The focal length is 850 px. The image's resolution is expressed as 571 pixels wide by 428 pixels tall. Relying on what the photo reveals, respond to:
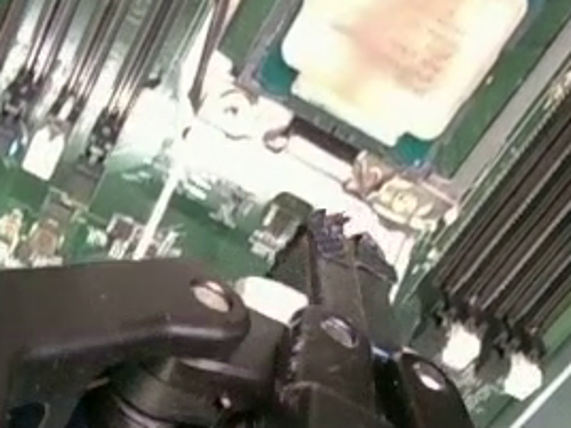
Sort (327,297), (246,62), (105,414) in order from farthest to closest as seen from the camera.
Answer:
(246,62), (327,297), (105,414)

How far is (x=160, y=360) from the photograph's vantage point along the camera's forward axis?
104 millimetres

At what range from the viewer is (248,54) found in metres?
0.197

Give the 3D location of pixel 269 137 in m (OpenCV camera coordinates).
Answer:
(-0.004, -0.018, 0.203)

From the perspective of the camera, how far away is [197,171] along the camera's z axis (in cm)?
21.3

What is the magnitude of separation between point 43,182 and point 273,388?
0.406 feet

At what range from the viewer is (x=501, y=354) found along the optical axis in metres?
0.221

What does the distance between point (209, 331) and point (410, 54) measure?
10.4 cm

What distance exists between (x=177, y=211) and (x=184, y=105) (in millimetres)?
29

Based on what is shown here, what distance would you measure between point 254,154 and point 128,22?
0.041 metres

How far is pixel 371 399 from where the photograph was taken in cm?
11.1

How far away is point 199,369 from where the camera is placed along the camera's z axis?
0.351 ft

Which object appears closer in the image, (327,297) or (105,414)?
(105,414)

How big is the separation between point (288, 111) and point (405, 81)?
0.091 feet

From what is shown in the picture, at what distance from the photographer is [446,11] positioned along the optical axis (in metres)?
0.189

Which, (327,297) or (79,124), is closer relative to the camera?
(327,297)

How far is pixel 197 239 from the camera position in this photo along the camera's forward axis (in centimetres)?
22.2

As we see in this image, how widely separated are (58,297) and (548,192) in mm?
149

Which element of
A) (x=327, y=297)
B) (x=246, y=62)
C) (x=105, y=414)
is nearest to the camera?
(x=105, y=414)

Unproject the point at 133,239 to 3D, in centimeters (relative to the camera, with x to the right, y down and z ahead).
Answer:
(-4.0, 0.7, 22.1)

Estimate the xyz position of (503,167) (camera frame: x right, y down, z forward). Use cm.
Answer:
(5.4, -1.1, 21.2)

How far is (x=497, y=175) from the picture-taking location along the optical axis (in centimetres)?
21.3

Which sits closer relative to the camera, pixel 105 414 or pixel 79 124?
pixel 105 414
